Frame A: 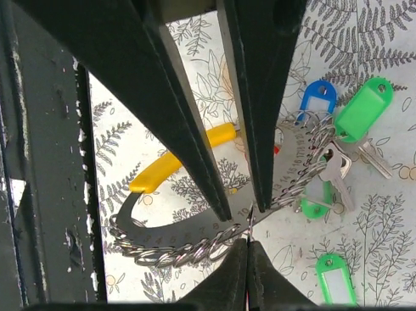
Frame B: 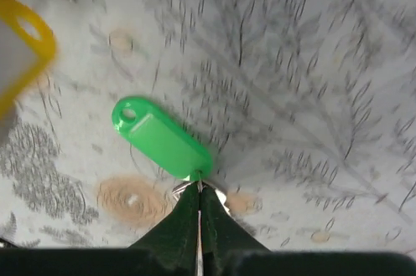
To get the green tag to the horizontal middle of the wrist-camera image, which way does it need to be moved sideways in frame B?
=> Right
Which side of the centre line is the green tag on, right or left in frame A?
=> Right
